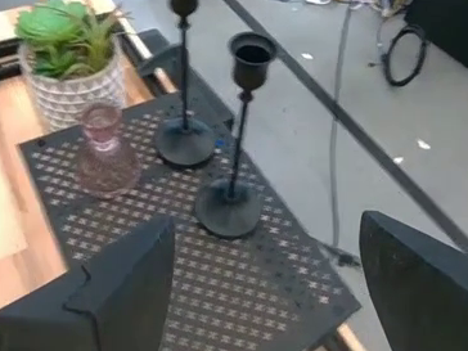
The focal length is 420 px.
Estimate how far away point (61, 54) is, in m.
0.535
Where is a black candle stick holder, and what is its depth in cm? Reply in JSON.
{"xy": [185, 138], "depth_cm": 46.0}
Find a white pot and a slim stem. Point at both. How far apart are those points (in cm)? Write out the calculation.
White pot: at (62, 97), depth ≈ 54.1 cm
Slim stem: at (244, 97), depth ≈ 29.2 cm
Offset across the image ≈ 23.2 cm
Depth offset = 54.1 - 29.2 = 24.9 cm
Total distance = √(offset across the image² + depth offset²) = √(23.2² + 24.9²) = 34.0 cm
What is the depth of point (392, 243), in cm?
8.8
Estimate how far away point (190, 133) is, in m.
0.462
